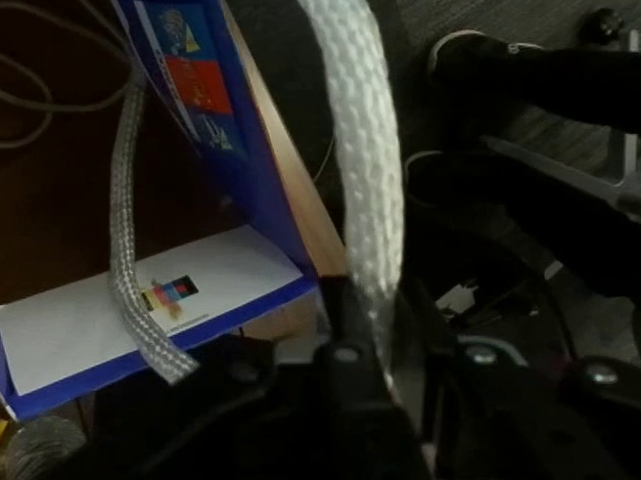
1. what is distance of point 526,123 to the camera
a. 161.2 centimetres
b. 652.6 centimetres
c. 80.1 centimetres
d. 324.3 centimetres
a
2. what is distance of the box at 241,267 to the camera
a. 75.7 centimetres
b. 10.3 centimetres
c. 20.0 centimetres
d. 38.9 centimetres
d
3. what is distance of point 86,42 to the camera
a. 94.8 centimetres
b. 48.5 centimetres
b
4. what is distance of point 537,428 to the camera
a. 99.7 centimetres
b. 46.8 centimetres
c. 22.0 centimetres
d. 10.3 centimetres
d
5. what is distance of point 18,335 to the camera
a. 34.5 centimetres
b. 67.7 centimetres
a
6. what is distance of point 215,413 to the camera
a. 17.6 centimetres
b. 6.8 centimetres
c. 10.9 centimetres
c
